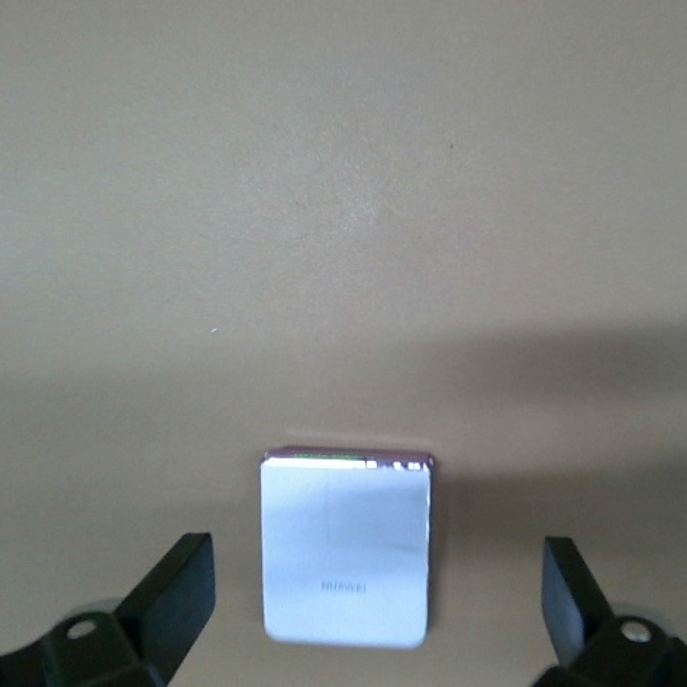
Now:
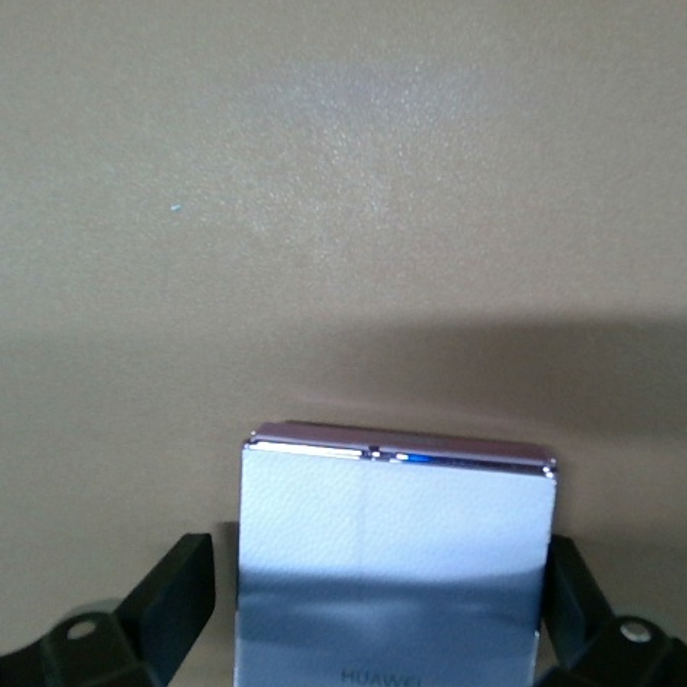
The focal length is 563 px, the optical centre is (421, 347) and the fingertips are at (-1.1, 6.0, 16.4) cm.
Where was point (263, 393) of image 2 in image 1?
[281, 411]
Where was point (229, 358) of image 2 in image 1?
[253, 380]
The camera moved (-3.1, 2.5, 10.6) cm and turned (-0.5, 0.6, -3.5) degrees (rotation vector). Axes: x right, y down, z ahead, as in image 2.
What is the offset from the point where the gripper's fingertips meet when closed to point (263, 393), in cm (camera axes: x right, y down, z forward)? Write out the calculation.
Match in image 1: (281, 411)
Lens distortion: small
Without the rotation = (281, 411) rotated by (0.5, -0.6, 3.5) degrees = (271, 397)
Disparity in x = 271 - 263 = 8 px, too small to triangulate
Depth ≈ 14.7 cm
Right of the camera = (x - centre x) * depth / focal length = (263 - 421) * 14.7 / 563 = -4.1 cm
Down from the camera = (y - centre y) * depth / focal length = (393 - 347) * 14.7 / 563 = 1.2 cm
From the fingertips = (right, down, depth) - fingertips = (-4.1, 1.2, 14.7) - (-1.1, 6.0, 16.4) = (-3.0, -4.8, -1.7) cm
Is that point where the fingertips would close? no
